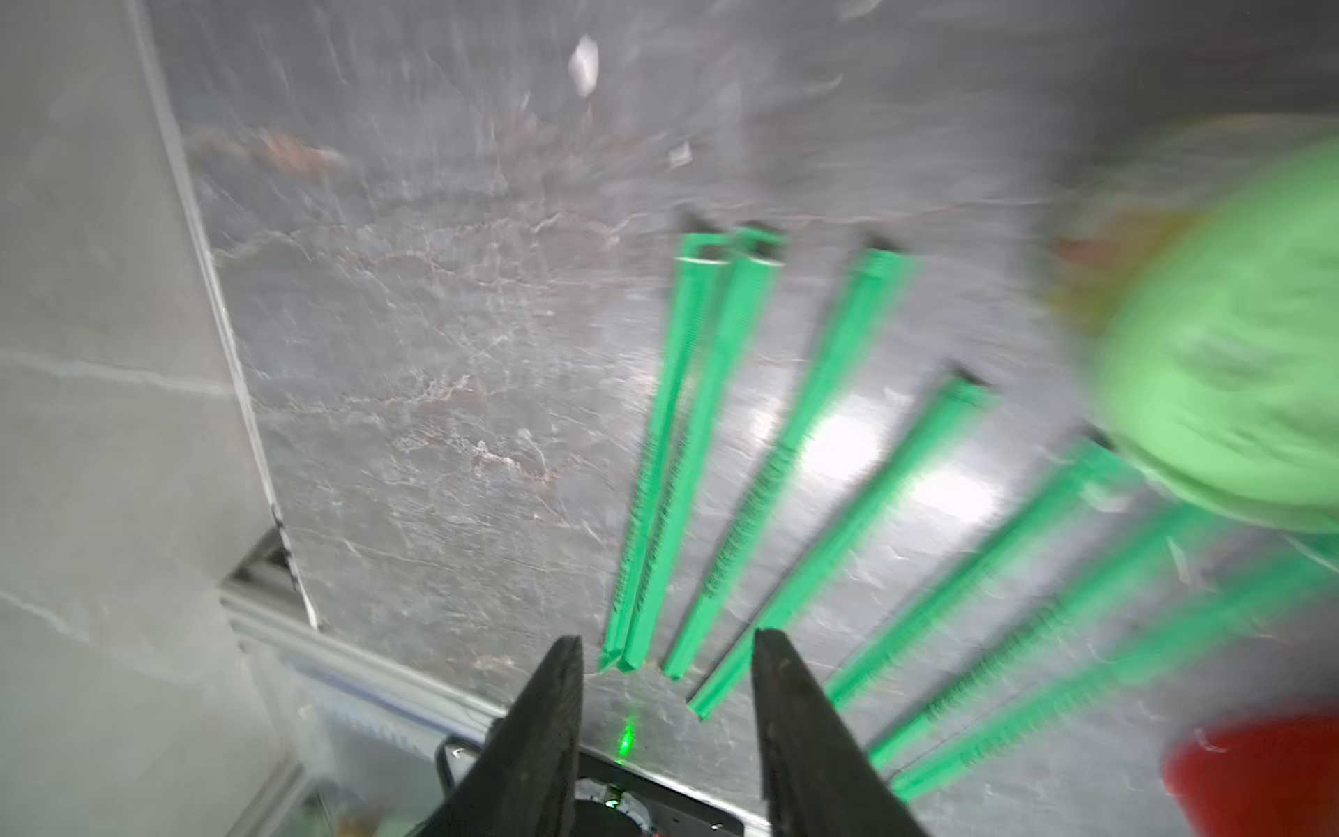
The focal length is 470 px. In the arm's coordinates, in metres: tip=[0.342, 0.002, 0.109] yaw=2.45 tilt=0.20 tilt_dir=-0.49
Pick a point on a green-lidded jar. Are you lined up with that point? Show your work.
Green-lidded jar: at (1192, 242)
Spot straight below the gripper: (716, 419)
Gap right in the image ≈ 0.083 m
Gap up in the image ≈ 0.074 m
Image right, in the arm's axes = (cos(yaw), sin(yaw)) = (cos(2.45), sin(2.45)) = (-0.770, 0.638)
Image up, in the arm's axes = (-sin(yaw), cos(yaw)) = (-0.638, -0.770)
Move = gap right × image right + gap up × image up = 0.083 × (-0.770, 0.638) + 0.074 × (-0.638, -0.770) = (-0.111, -0.004) m
Target = tip + move = (0.342, 0.002) + (-0.111, -0.004) = (0.231, -0.002) m
Length of the move = √((-0.111)² + (-0.004)²) = 0.111 m
Lined up (within 0.02 m)? 0.111 ≥ 0.02, so no
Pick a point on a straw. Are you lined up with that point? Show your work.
Straw: at (959, 402)
Spot straight below the gripper: (716, 419)
Gap right in the image ≈ 0.077 m
Gap up in the image ≈ 0.017 m
Image right, in the arm's axes = (cos(yaw), sin(yaw)) = (cos(2.45), sin(2.45)) = (-0.770, 0.638)
Image up, in the arm's axes = (-sin(yaw), cos(yaw)) = (-0.638, -0.770)
Move = gap right × image right + gap up × image up = 0.077 × (-0.770, 0.638) + 0.017 × (-0.638, -0.770) = (-0.070, 0.036) m
Target = tip + move = (0.342, 0.002) + (-0.070, 0.036) = (0.272, 0.038) m
Length of the move = √((-0.070)² + 0.036²) = 0.079 m
Lined up (within 0.02 m)? 0.079 ≥ 0.02, so no
